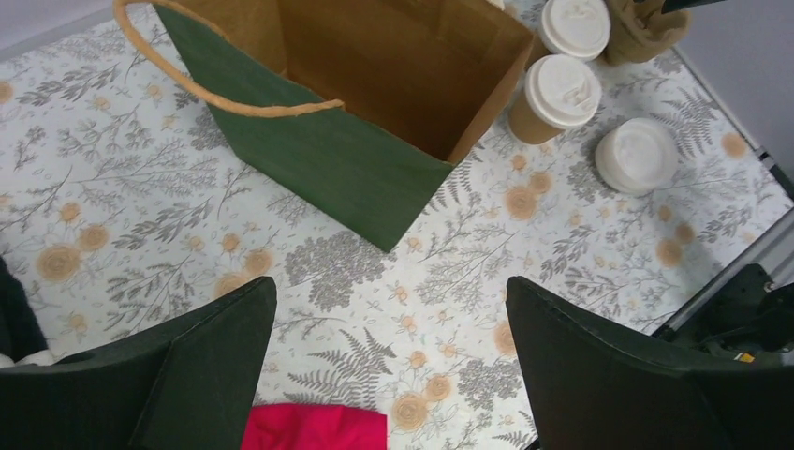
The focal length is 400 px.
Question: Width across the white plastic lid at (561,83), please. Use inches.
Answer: 3.4 inches

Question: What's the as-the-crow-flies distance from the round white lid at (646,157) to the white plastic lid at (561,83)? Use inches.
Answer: 6.9 inches

